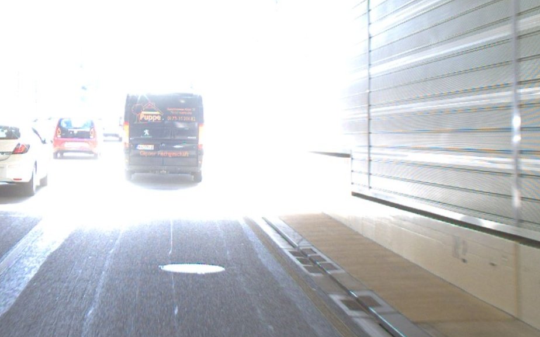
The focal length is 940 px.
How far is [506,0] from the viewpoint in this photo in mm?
7782

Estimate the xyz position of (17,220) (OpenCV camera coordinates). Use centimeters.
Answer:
(-377, 75, 1386)

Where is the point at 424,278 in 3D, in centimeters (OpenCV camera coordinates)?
(151, 102, 958)

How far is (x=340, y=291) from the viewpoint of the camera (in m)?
9.06

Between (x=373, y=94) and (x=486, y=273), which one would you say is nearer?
(x=486, y=273)

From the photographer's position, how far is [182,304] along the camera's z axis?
26.4 feet

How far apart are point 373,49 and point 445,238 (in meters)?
3.64

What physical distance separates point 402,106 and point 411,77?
478mm

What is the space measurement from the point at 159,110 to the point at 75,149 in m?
9.73

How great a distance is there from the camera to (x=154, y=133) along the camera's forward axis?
880 inches

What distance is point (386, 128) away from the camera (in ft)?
38.4

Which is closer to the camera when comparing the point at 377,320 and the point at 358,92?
the point at 377,320

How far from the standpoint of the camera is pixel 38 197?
58.7 feet

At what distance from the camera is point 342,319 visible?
302 inches

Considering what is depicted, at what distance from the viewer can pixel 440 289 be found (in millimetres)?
8888

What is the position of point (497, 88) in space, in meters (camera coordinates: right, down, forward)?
(1.86, -0.64, 8.03)

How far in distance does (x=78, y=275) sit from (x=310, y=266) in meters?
2.74

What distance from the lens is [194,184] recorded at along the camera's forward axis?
2262cm

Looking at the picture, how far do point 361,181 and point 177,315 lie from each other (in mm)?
5925

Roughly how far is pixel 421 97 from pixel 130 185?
12.6 meters

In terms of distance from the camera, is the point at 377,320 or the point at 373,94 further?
the point at 373,94

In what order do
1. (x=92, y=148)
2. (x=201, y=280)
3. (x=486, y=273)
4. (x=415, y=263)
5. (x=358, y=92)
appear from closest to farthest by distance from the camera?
(x=486, y=273) → (x=201, y=280) → (x=415, y=263) → (x=358, y=92) → (x=92, y=148)

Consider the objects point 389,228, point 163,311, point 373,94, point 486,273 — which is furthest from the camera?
point 373,94
